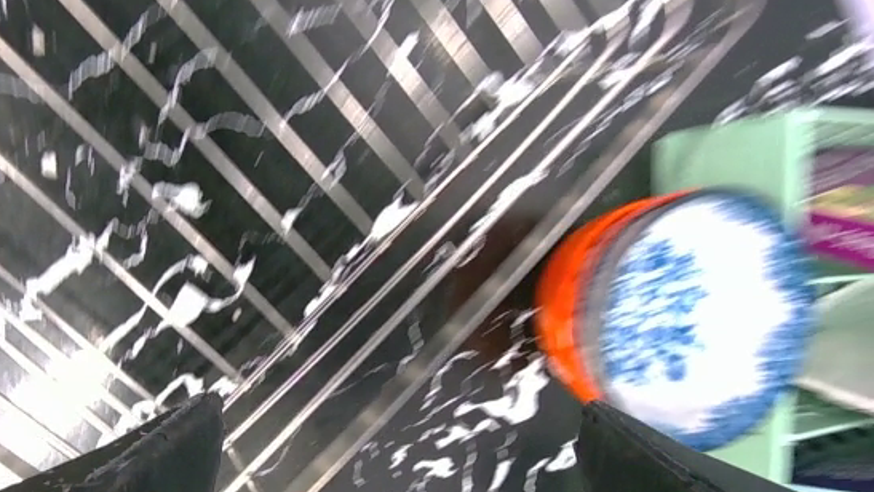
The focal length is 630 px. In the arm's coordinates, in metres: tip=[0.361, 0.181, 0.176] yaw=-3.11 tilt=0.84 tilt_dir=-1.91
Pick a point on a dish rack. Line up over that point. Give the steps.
Dish rack: at (762, 155)
Going straight down, the gripper lands at: (269, 341)
Gap right in the image: about 0.234 m
Gap up in the image: about 0.090 m
Image right, in the arm's axes = (cos(yaw), sin(yaw)) = (cos(-3.11), sin(-3.11)) = (-1.000, -0.032)
Image up, in the arm's axes = (-sin(yaw), cos(yaw)) = (0.032, -1.000)
Move = gap right * image right + gap up * image up = 0.234 * (-1.000, -0.032) + 0.090 * (0.032, -1.000) = (-0.231, -0.097) m
Goal = tip + move = (0.361, 0.181) + (-0.231, -0.097) = (0.130, 0.084) m
Distance to move = sqrt((-0.231)^2 + (-0.097)^2) = 0.251 m
Lined up before moving (within 0.02 m)? 0.251 >= 0.02, so no
